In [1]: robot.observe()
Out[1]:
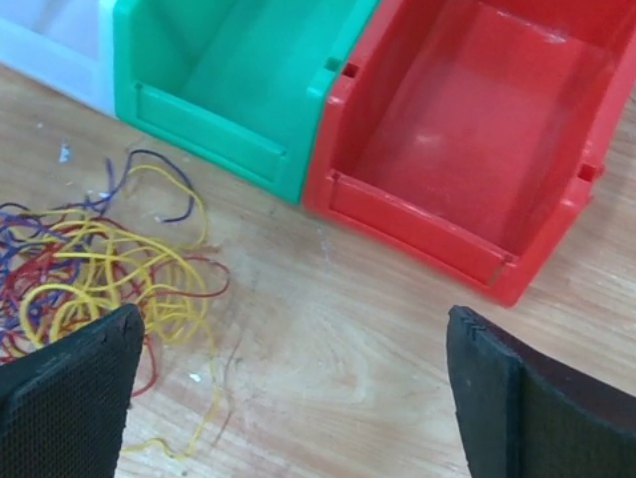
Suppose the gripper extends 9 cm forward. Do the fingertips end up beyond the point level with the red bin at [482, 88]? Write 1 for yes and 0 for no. 0
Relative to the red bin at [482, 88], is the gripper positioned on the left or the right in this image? Left
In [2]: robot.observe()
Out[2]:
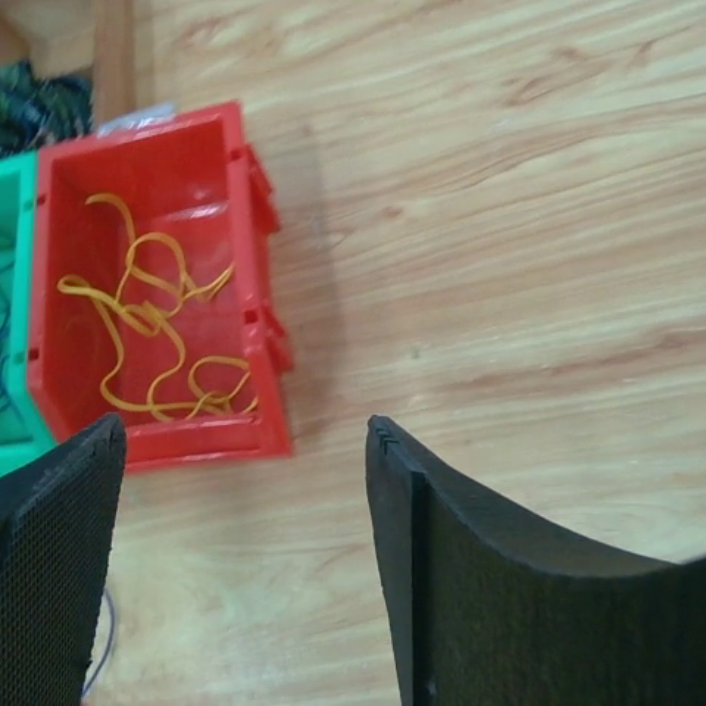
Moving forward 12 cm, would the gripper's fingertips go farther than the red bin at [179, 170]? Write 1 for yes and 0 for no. 0
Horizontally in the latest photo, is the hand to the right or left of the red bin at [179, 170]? Right
